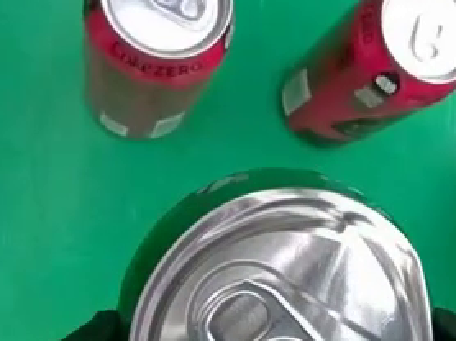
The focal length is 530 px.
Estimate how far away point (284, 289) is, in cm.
8.9
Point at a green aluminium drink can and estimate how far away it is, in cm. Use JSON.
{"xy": [274, 300], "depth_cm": 8.9}
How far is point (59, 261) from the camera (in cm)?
31.7
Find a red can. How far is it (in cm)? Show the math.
Position in the image: (158, 4)
Edge pixels: (86, 47), (227, 47)
Apparent span = 227 − 86 = 141 px
True span ≈ 6.0 cm
Depth = focal length × true span ÷ apparent span = 530 × 6.0 ÷ 141 = 22.6 cm
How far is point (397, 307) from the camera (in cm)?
9.0
